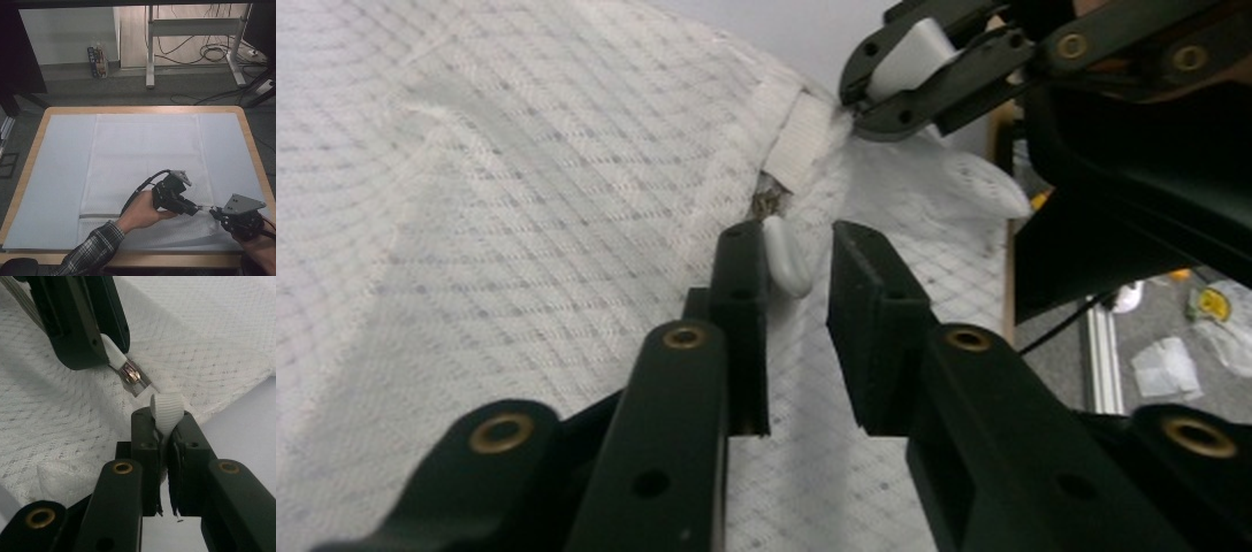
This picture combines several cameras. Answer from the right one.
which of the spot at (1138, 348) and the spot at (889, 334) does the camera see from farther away spot at (1138, 348)
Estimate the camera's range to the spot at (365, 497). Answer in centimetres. 11.2
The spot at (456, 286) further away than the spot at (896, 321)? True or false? True.
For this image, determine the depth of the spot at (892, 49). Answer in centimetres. 12.1
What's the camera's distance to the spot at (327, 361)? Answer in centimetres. 11.6
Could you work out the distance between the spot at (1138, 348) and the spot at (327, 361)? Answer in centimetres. 133.1
